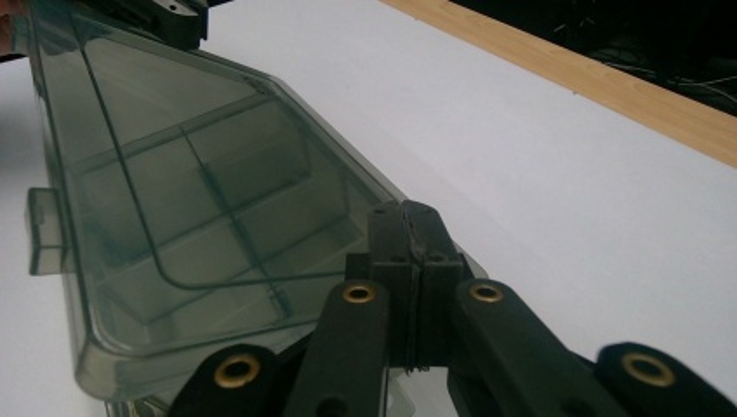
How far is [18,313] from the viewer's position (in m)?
0.203

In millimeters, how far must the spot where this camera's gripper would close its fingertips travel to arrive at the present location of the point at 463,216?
129

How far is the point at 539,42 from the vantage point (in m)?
0.413

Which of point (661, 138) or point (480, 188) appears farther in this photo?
point (661, 138)

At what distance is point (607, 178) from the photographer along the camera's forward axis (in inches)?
9.70

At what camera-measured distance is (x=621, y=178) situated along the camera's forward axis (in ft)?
0.806

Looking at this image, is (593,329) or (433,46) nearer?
(593,329)

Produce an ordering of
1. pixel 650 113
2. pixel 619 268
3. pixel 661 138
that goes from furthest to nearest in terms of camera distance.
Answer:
pixel 650 113 → pixel 661 138 → pixel 619 268

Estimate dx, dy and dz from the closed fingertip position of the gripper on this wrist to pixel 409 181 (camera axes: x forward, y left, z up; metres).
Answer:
(0.141, -0.019, 0.027)

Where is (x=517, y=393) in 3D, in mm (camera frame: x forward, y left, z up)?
(49, -20, -24)

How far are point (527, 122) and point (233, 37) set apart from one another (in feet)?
1.053

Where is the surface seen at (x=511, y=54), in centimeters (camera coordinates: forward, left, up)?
(39.6, -15.3, 16.4)

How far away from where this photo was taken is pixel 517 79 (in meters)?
0.330

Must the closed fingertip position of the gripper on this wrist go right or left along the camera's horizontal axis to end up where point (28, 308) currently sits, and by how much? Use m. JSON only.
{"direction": "left", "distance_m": 0.194}

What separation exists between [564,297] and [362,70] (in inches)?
10.27

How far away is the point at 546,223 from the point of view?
0.224 m

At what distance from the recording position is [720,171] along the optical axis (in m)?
0.245

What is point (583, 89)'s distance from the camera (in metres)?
0.349

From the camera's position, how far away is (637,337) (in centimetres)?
17.7

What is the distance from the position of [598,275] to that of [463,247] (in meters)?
0.072

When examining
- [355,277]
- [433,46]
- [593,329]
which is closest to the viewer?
[355,277]

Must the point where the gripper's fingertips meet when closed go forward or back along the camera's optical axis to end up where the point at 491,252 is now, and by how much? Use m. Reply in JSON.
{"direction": "forward", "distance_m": 0.101}

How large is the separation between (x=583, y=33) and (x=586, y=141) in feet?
5.259

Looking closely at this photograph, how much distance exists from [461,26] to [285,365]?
471 mm

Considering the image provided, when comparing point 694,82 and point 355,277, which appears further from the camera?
point 694,82

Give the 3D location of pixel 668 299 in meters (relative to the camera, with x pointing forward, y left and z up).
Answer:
(0.189, -0.152, -0.045)

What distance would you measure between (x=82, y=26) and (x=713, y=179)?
1.231ft
